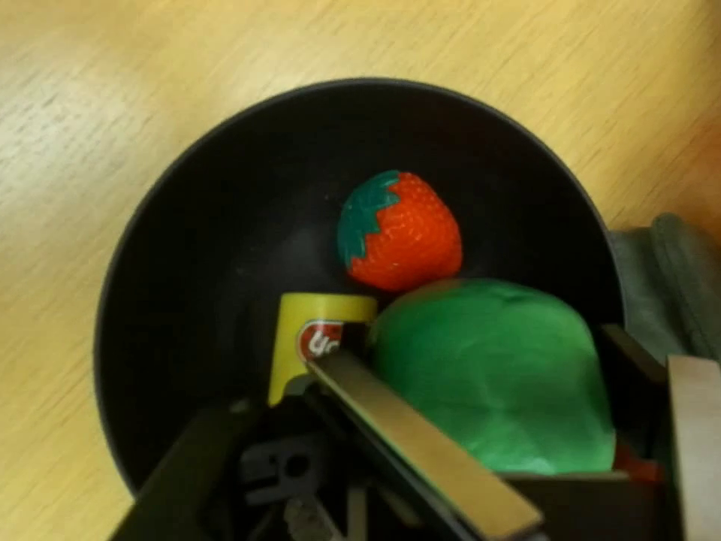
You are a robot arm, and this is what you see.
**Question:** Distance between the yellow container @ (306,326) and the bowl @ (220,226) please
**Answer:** 4.7 cm

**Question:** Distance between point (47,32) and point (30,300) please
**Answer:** 10.2 cm

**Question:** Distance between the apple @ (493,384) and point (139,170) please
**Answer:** 16.2 cm

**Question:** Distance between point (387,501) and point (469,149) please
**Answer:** 13.0 cm

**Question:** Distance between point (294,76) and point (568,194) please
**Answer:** 11.8 cm

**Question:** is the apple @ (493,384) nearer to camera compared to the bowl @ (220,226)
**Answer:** yep

